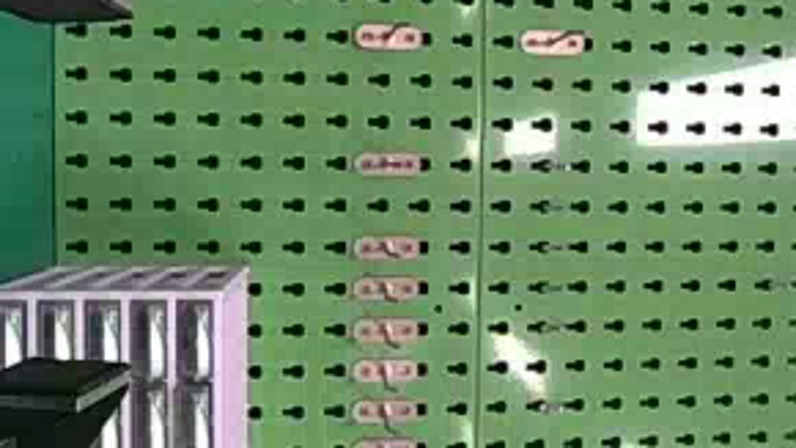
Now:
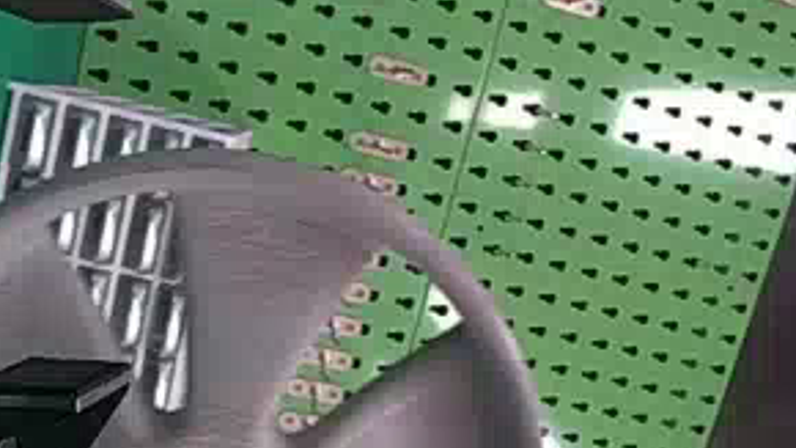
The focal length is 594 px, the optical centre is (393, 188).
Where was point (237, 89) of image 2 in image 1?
[222, 226]
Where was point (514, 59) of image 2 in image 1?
[508, 118]
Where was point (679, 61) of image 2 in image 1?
[687, 73]
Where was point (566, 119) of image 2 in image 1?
[581, 166]
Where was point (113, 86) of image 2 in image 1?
[93, 256]
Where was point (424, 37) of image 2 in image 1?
[405, 120]
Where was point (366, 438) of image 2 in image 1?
out of view
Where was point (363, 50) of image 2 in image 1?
[345, 151]
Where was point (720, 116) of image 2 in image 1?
[749, 120]
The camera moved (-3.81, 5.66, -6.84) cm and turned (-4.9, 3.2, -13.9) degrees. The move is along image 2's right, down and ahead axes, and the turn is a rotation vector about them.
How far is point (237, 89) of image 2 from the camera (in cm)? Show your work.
Same point in image 1: (222, 226)
Lens distortion: small
Without the rotation = (222, 226) rotated by (4.9, -3.2, 13.9) degrees = (187, 129)
Disparity in x = 187 − 237 = -50 px
Pixels from centre = 187 − 393 = -206 px
Depth = (focal length × move right − pixels from centre × move ahead) / disparity = (594 × (-3.81) − (-206) × (-6.84)) / (-50) = (-2263.14 − 1409.04) / (-50) = -3672.18 / (-50) = 73.4 cm
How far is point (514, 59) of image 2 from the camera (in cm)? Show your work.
Same point in image 1: (508, 118)
Lens distortion: small
Without the rotation = (508, 118) rotated by (4.9, -3.2, 13.9) degrees = (495, 93)
Disparity in y = 93 − 59 = 34 px
Pixels from centre = 93 − 188 = -95 px
Depth = (focal length × move down − pixels from centre × move ahead) / disparity = (594 × 5.66 − (-95) × (-6.84)) / 34 = (3362.04 − 649.8) / 34 = 2712.24 / 34 = 79.8 cm
